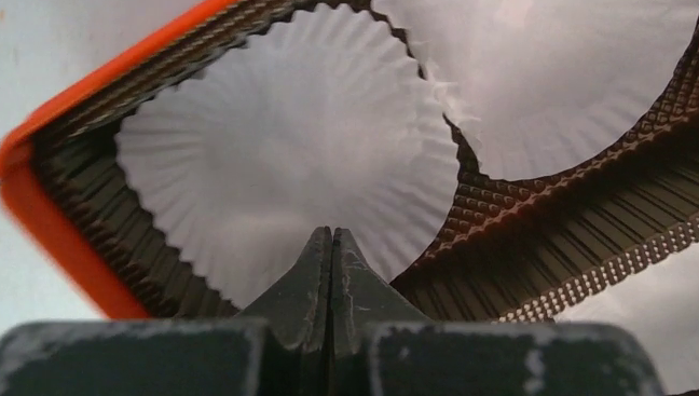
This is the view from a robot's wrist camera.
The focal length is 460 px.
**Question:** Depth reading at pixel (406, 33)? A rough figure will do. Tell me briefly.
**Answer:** 136 mm or so.

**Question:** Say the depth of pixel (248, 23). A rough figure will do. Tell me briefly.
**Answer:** 125 mm, roughly.

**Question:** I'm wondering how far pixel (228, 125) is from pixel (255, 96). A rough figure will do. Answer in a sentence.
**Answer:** I get 12 mm.

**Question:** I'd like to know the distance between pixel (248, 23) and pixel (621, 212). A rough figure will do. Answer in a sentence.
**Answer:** I'd say 130 mm.

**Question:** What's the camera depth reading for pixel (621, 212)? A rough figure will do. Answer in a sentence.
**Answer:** It's about 152 mm away.

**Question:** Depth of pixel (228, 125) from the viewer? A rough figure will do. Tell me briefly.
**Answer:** 139 mm from the camera.

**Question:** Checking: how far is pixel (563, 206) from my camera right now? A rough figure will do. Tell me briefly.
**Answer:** Maybe 158 mm.

